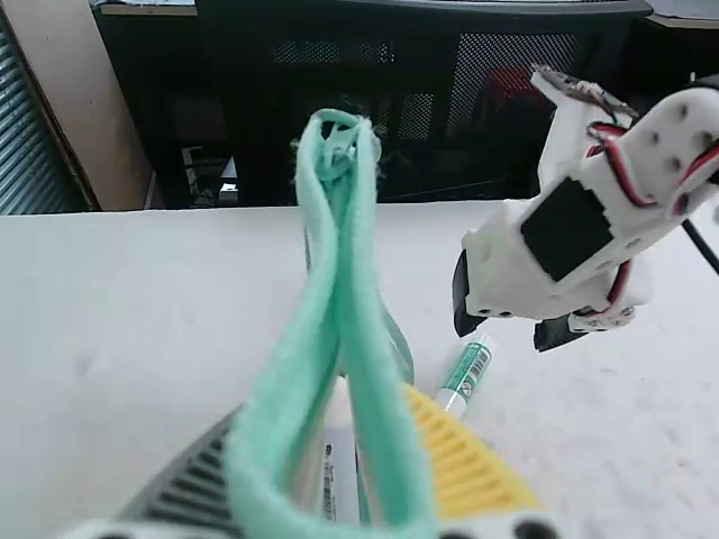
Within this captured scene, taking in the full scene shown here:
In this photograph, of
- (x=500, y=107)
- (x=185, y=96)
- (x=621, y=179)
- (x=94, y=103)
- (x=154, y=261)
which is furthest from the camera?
(x=185, y=96)

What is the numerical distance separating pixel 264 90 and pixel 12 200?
0.584 metres

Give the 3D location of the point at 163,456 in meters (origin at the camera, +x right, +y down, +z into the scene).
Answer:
(-0.113, 0.107, 0.293)

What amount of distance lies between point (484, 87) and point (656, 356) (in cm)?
33.5

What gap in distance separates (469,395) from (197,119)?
1.309m

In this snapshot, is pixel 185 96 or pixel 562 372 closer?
pixel 562 372

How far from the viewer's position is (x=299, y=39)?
497mm

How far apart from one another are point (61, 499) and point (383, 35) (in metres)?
0.446

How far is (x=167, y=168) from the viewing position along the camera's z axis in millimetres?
1401

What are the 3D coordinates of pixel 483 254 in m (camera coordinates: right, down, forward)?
(0.057, -0.007, 0.234)

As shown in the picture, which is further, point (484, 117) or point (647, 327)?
point (484, 117)

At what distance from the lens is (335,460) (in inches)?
11.27

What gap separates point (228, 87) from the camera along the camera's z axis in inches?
22.28

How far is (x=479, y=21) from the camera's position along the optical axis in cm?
47.4

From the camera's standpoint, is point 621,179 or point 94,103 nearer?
point 621,179

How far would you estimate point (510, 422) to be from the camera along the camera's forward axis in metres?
0.320

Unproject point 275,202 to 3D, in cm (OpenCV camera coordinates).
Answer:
(-11.7, -9.3, 69.8)

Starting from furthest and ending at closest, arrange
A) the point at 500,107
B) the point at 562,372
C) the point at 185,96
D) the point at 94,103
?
the point at 185,96, the point at 94,103, the point at 500,107, the point at 562,372

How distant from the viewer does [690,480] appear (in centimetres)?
29.3

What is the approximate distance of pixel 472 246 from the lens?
9.57 inches

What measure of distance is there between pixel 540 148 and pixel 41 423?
60.4cm

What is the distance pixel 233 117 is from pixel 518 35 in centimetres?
32.7

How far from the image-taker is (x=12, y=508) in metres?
0.265
